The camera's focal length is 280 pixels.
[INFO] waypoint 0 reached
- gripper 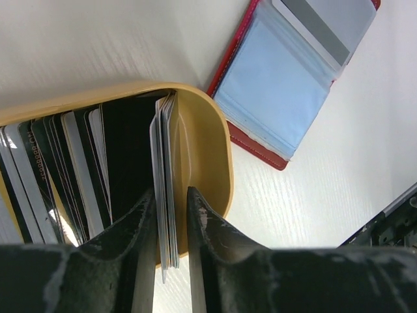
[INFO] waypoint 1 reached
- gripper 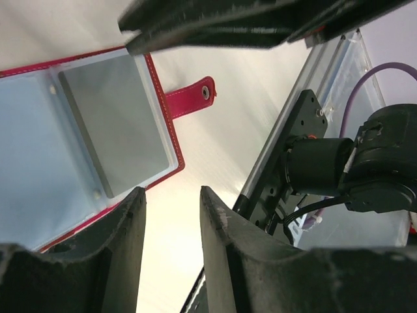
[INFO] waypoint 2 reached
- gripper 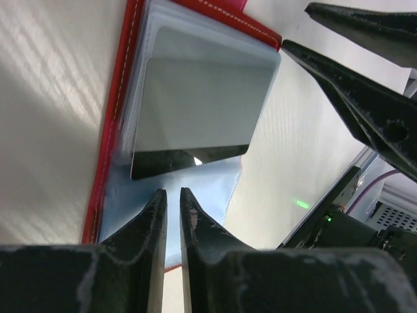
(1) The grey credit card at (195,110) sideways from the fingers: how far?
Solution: 1.2cm to the right
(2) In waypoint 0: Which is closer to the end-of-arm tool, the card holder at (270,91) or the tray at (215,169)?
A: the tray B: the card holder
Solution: A
